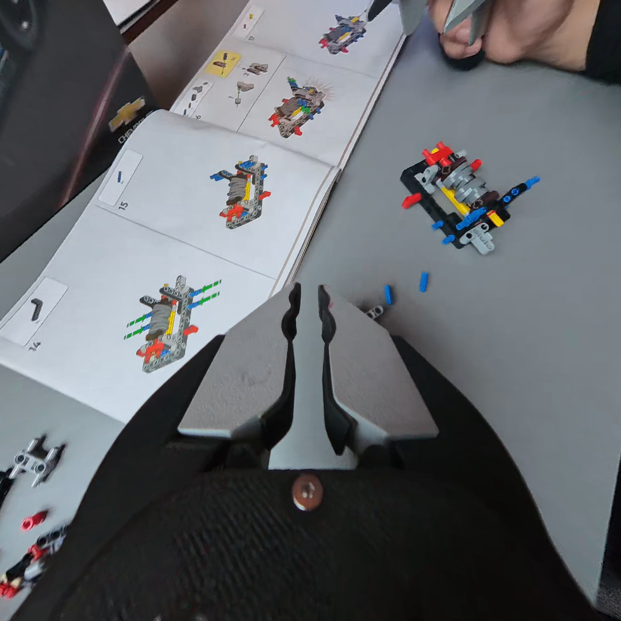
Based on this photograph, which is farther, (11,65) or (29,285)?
(29,285)

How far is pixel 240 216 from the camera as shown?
0.757 feet

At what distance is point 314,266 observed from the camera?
224 mm

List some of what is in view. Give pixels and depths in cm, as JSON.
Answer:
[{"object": "brass-coloured screw", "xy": [306, 492], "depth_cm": 5.2}]

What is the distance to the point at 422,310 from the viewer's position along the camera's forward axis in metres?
0.21

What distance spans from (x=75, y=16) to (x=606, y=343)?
46.2 cm

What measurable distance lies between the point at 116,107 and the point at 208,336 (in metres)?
0.22

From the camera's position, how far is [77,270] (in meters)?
0.22

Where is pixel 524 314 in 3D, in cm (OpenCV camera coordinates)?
(17.3, 0.4, 21.1)

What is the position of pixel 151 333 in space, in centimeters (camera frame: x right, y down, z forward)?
(-12.5, 1.8, 20.5)

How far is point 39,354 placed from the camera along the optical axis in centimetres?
20.0

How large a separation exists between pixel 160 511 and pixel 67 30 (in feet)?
1.01

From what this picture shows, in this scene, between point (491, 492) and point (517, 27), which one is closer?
point (491, 492)

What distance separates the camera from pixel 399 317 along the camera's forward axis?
21.1cm

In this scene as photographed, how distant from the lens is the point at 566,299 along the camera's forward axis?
214 millimetres

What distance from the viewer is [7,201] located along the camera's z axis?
0.21 meters

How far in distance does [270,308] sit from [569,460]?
0.765ft
